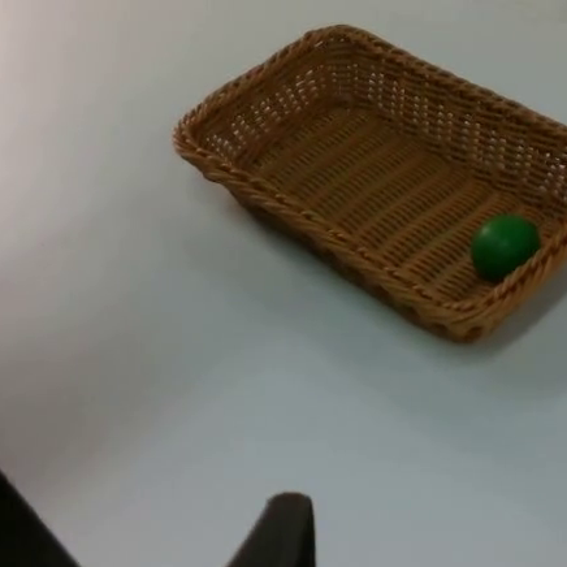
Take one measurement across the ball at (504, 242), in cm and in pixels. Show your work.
True span ≈ 4.5 cm
Edges: (474, 266), (531, 222)
Span in the image = √((531 - 474)² + (266 - 222)²) = 72 px
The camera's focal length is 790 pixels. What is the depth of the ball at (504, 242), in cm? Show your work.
Depth = focal length · true span / span in the image = 790 · 4.5 / 72 = 49.4 cm
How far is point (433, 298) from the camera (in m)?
0.46
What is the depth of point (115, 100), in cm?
70.9
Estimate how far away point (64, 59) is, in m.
0.76
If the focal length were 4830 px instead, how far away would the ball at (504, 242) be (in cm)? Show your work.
Depth = focal length · true span / span in the image = 4830 · 4.5 / 72 = 301.9 cm
